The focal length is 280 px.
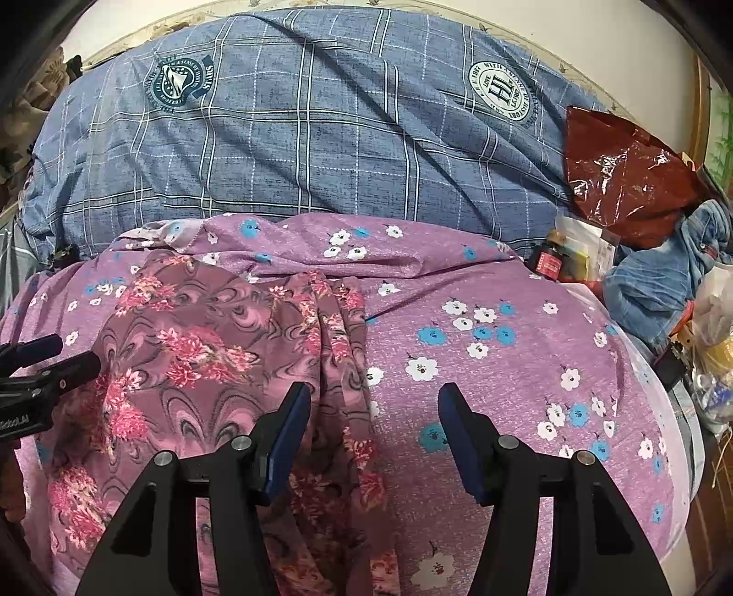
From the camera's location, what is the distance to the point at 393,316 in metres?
0.258

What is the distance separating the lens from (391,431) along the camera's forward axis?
0.557 feet

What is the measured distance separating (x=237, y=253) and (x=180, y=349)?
0.178 metres

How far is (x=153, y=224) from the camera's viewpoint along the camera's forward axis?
31.1 centimetres

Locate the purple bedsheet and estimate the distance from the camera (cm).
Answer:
(504, 366), 21.9 cm

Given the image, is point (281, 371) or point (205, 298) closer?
point (281, 371)

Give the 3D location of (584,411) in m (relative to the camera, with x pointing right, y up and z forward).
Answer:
(0.186, -0.085, 0.183)

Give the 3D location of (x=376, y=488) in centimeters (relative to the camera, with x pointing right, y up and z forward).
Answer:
(0.2, -8.1, 11.3)

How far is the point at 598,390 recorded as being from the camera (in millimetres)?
198

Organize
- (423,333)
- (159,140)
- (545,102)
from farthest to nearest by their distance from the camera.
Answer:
(545,102) → (159,140) → (423,333)

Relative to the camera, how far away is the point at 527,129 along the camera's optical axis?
35.3cm

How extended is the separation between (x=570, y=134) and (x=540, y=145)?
0.246ft

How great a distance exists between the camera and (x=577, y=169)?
352mm

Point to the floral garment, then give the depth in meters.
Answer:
[220, 348], 0.155 meters

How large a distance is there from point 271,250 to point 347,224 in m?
0.096

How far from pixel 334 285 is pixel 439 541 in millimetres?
219

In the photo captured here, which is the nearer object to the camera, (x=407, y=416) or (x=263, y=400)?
(x=263, y=400)

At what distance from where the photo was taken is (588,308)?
31.0 centimetres

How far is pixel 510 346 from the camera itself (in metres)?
0.238
